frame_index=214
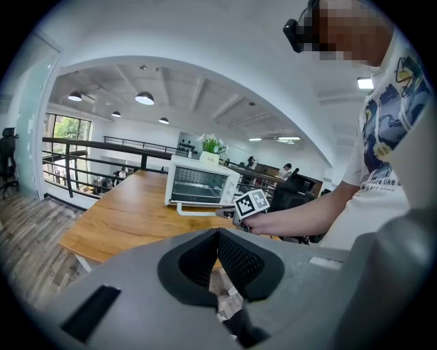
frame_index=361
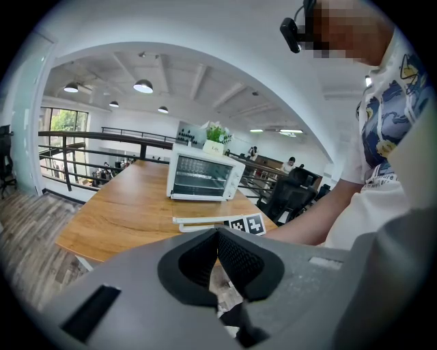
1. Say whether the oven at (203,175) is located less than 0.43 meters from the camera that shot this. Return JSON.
{"answer": false}
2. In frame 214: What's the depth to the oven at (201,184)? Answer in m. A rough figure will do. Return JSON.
{"answer_m": 0.6}
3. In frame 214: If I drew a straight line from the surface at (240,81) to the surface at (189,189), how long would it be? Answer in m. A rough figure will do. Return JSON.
{"answer_m": 1.6}
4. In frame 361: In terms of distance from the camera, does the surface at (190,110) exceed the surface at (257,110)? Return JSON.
{"answer": true}
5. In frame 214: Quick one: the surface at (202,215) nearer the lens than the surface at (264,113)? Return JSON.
{"answer": true}
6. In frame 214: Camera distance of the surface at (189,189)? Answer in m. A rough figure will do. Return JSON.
{"answer_m": 0.6}
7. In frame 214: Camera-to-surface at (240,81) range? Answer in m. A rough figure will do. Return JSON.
{"answer_m": 1.1}
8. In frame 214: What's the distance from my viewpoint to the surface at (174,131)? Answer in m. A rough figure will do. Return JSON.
{"answer_m": 5.4}
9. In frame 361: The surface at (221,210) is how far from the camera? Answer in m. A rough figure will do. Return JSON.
{"answer_m": 0.6}
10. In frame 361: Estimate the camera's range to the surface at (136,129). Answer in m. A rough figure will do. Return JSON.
{"answer_m": 4.5}
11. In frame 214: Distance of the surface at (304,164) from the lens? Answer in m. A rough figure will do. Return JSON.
{"answer_m": 4.4}
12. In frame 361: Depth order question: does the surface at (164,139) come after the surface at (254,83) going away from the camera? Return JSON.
{"answer": true}
